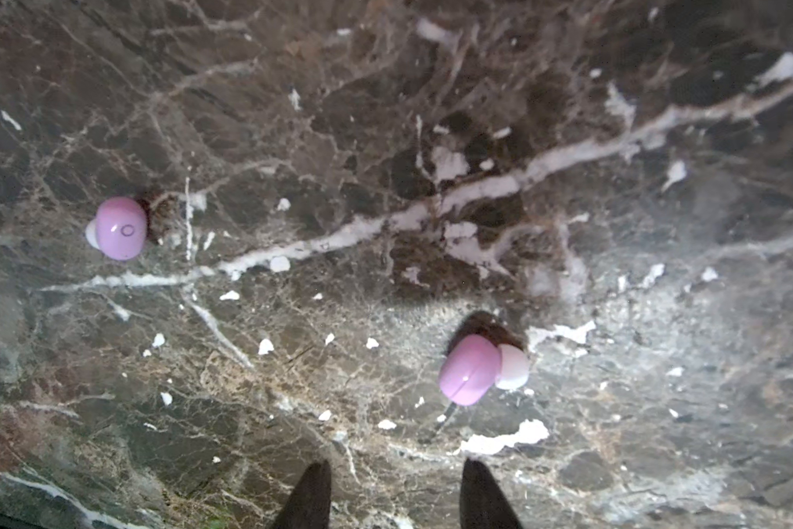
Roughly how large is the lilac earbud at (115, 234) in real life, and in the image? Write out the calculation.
True span ≈ 2.0 cm
Opposite edges: (104, 253), (136, 202)
Apparent span = √((136 − 104)² + (253 − 202)²) = 60 px
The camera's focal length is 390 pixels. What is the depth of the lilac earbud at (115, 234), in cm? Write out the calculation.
Distance = focal length × true span ÷ apparent span = 390 × 2.0 ÷ 60 = 13.0 cm
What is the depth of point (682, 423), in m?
0.12
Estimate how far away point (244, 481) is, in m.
0.19
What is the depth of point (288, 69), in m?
0.11
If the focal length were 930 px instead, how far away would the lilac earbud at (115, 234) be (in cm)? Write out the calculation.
Distance = focal length × true span ÷ apparent span = 930 × 2.0 ÷ 60 = 31.0 cm
